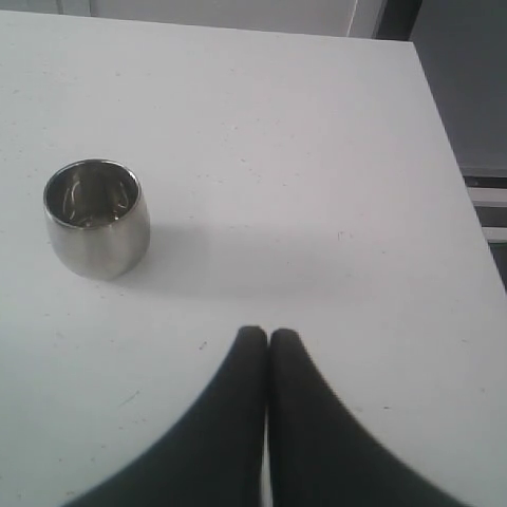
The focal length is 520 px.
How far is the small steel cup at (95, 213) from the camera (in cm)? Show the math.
True size: about 9.2 cm
Endpoints: (85, 161), (109, 279)
Size in the image = sqrt((109 - 85)^2 + (279 - 161)^2) = 120 px
Depth = focal length * true size / size in the image = 520 * 9.2 / 120 = 39.9 cm
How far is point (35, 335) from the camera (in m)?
0.388
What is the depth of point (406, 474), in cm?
6.3
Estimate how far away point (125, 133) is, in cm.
52.6
